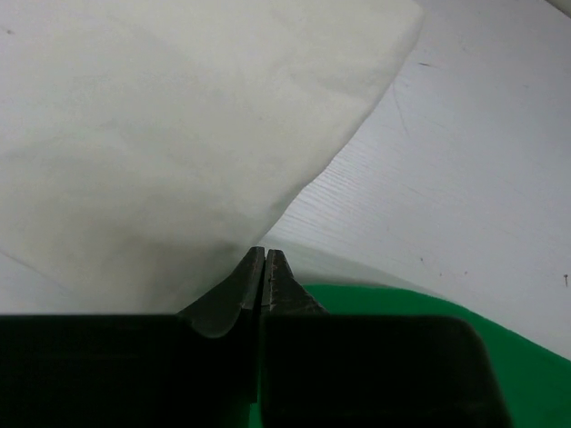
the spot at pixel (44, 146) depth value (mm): 170
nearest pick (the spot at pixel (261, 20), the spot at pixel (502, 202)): spot at pixel (261, 20)
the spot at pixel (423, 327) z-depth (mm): 32
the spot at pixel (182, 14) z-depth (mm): 189
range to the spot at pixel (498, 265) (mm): 259
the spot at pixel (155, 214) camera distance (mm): 181
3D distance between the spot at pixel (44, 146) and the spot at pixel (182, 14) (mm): 98
